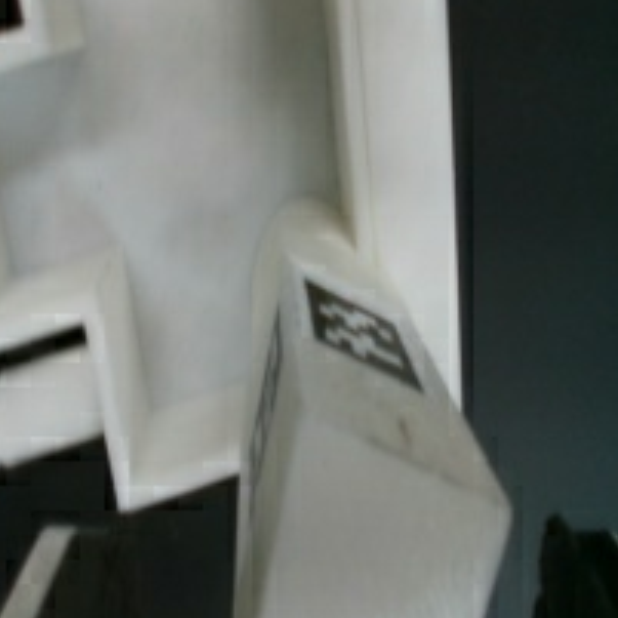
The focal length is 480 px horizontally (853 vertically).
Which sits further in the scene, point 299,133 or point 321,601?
point 299,133

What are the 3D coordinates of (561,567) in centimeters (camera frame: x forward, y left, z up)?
(7.8, -4.0, -2.3)

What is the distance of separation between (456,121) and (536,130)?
0.084 feet

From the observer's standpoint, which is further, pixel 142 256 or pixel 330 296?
pixel 142 256

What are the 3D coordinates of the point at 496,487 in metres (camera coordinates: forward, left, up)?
(0.067, -0.026, -0.014)

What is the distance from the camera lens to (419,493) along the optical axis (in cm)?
6.1

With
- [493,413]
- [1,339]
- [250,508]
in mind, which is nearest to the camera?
[250,508]

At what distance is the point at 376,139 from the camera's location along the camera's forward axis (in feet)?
0.373

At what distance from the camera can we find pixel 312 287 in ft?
0.310

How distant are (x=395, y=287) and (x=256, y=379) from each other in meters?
0.038

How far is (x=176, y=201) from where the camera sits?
0.138m

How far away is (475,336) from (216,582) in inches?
3.87

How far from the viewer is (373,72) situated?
0.111 metres

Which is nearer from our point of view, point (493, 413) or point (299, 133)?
point (299, 133)

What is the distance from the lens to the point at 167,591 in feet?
0.541

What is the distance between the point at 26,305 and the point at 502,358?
0.141m

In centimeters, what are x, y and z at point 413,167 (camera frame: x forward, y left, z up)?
(11.5, -2.5, 1.9)

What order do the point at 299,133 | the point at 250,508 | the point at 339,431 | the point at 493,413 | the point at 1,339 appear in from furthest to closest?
the point at 493,413
the point at 299,133
the point at 1,339
the point at 250,508
the point at 339,431

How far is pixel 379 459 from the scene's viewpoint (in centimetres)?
6.0

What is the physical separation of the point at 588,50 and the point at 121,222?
0.460 ft

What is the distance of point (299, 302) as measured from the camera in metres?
0.086

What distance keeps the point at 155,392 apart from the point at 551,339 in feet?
0.423

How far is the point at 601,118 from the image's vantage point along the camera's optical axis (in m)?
0.151
